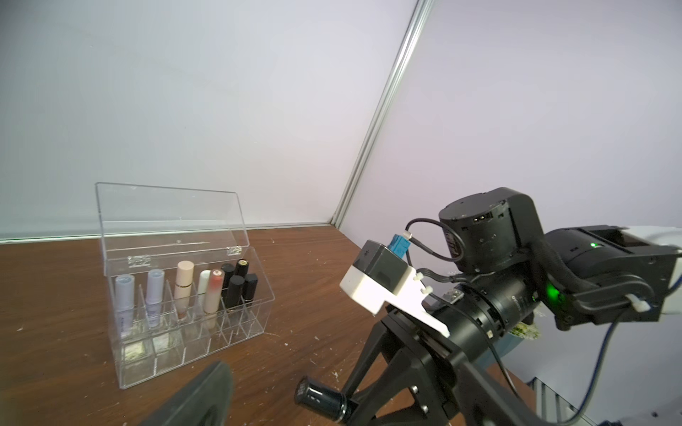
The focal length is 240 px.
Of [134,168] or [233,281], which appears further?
[134,168]

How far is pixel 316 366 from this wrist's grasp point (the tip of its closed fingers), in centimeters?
31.9

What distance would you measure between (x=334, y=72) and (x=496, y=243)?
58.9cm

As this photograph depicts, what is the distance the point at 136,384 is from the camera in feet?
0.888

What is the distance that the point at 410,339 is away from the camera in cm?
20.2

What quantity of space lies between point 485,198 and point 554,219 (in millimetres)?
456

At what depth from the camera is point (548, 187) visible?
525 millimetres

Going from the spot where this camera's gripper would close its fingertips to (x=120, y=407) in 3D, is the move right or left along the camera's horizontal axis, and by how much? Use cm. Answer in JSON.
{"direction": "left", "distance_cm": 23.3}

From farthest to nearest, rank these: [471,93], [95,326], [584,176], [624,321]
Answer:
[471,93] > [584,176] > [95,326] > [624,321]

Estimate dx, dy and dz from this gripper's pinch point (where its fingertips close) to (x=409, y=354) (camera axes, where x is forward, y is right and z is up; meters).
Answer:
(0.094, 0.054, -0.041)

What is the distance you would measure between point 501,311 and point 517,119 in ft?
1.764

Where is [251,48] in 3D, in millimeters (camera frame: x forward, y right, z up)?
(465, -174, 333)

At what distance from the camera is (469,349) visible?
194mm

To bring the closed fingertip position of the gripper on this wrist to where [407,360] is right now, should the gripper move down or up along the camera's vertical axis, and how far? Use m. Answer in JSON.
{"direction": "down", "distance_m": 0.043}

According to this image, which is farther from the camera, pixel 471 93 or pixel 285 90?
pixel 471 93

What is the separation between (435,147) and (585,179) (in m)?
0.323

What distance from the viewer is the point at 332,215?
0.907 m

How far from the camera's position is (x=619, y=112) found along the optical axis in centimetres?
45.4

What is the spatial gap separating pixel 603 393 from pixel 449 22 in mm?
880

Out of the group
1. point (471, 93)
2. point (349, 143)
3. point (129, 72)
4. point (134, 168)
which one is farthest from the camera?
point (349, 143)

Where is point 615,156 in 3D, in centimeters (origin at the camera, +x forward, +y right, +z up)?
(46.0, 52.7, 13.8)

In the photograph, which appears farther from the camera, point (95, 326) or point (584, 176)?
point (584, 176)

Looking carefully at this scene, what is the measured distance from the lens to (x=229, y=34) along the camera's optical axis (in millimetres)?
431

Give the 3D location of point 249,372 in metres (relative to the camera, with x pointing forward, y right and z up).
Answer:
(0.328, -0.126, -0.180)

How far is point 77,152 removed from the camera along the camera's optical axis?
1.254ft

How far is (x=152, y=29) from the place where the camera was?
0.365 m

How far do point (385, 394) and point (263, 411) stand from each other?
190 millimetres
